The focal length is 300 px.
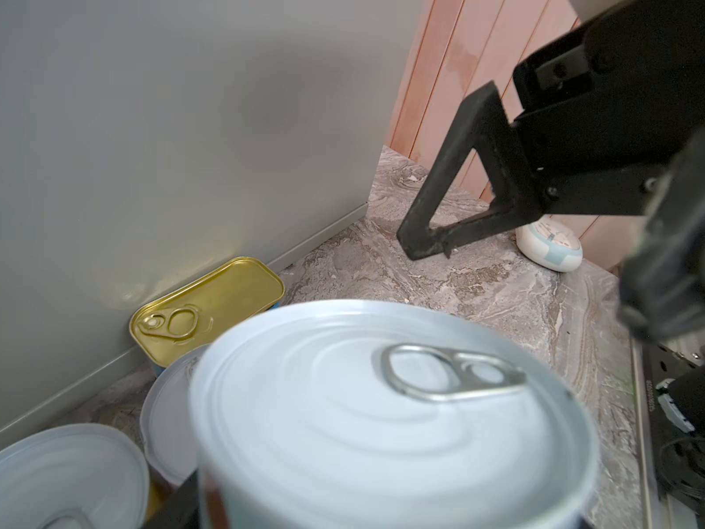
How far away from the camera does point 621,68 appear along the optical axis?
96mm

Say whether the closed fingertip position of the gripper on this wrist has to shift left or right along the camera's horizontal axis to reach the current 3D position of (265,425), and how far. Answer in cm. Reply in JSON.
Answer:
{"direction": "left", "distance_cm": 1.7}

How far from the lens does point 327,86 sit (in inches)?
9.37

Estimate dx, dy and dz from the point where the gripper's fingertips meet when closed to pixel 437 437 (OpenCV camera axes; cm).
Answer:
(1.6, -2.1, -3.4)

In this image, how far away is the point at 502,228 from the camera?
0.15 metres

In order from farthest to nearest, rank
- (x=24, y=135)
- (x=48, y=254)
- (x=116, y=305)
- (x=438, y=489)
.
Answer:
(x=116, y=305) → (x=48, y=254) → (x=24, y=135) → (x=438, y=489)

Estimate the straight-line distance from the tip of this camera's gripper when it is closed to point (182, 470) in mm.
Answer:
99

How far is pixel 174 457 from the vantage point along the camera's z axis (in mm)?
141

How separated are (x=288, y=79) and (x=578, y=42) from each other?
16.3 centimetres

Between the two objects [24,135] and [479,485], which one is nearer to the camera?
[479,485]

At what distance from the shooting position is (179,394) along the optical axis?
161 millimetres

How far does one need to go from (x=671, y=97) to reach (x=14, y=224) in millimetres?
246

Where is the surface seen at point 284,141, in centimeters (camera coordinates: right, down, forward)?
(-5.2, -8.8, 23.2)

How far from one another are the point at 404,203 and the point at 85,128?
1.354ft

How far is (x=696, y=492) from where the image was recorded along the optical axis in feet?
0.79

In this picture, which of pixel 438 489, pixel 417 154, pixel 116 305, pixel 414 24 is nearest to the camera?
pixel 438 489

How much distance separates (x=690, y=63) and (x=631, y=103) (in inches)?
0.66

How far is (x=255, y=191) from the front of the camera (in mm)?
234

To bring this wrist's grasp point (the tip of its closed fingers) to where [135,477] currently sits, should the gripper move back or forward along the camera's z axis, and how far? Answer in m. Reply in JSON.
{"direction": "forward", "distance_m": 0.041}

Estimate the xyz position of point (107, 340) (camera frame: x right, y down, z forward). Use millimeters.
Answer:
(-158, 46, 194)

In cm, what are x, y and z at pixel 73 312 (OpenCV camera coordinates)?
(-15.4, 2.5, 16.7)

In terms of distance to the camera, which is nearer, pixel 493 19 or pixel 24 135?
pixel 24 135

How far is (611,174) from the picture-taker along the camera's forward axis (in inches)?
4.45

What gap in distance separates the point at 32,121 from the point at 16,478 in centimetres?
13.6

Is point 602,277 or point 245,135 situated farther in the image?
point 602,277

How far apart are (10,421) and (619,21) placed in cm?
32.2

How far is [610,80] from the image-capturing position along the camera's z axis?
0.10m
